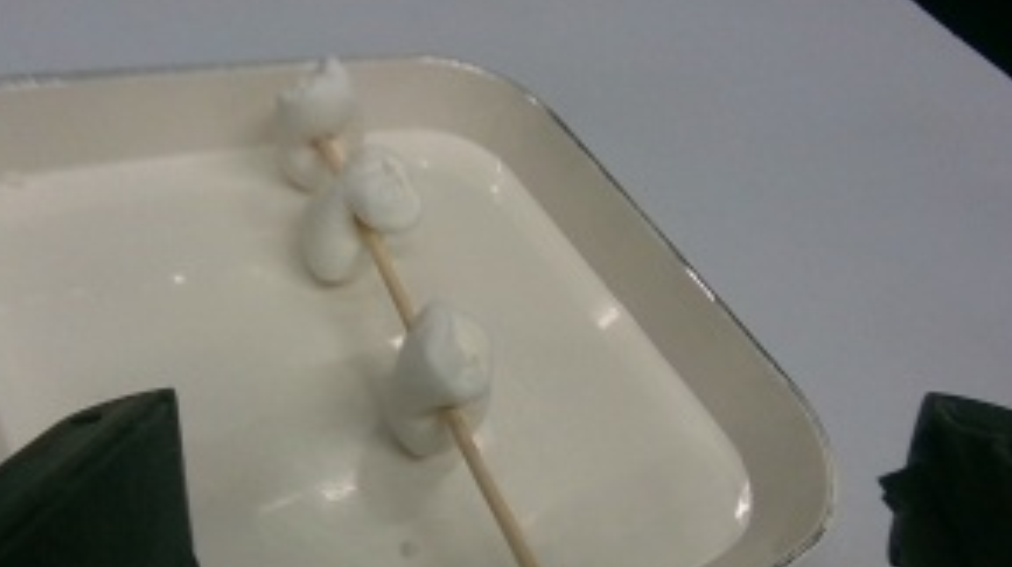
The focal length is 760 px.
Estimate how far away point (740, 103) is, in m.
0.280
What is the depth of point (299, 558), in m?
0.128
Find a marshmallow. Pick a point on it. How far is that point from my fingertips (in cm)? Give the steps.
Where the fingertips would meet: at (534, 446), depth ≈ 11.4 cm
Marshmallow: at (439, 372), depth ≈ 13.1 cm
Forward = object depth − fingertip depth = 13.1 − 11.4 = 1.7 cm
Right of the fingertips ≈ -1.5 cm
Down from the fingertips ≈ -1.2 cm
Total distance = √(forward² + right² + down²) = √(1.7² + (-1.5)² + (-1.2)²) = 2.6 cm
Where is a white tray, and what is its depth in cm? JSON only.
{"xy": [85, 211], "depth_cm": 15.6}
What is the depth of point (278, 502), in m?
0.132
